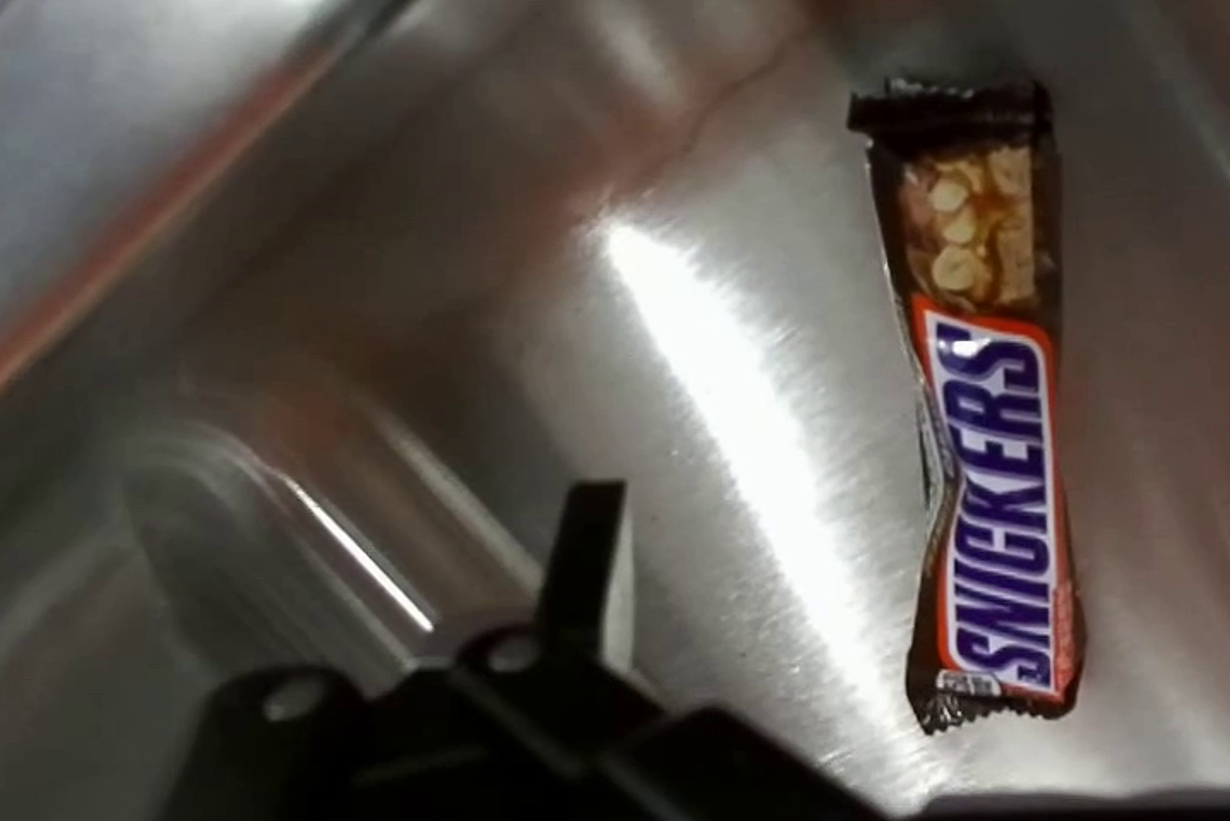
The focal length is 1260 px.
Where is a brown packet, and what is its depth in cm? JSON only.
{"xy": [967, 173], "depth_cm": 20.9}
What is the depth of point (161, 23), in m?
0.123
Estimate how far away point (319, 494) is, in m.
0.251
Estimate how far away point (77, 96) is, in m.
0.128
